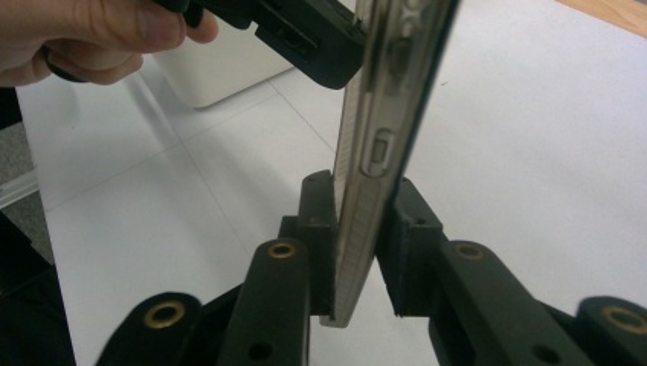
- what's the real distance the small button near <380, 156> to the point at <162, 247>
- Estimated: 0.194 m.
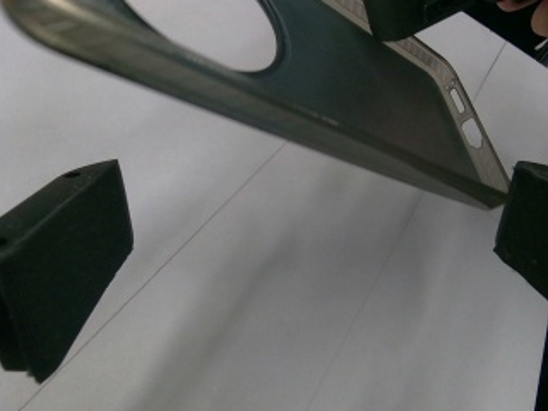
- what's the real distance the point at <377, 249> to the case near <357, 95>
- Estimated: 0.123 m.
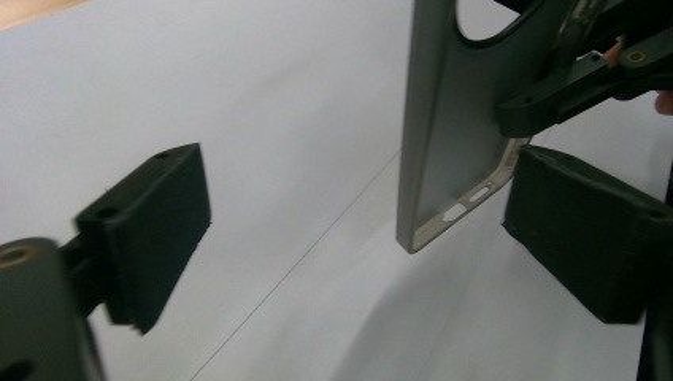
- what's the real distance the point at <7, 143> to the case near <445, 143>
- Estimated: 0.270 m.
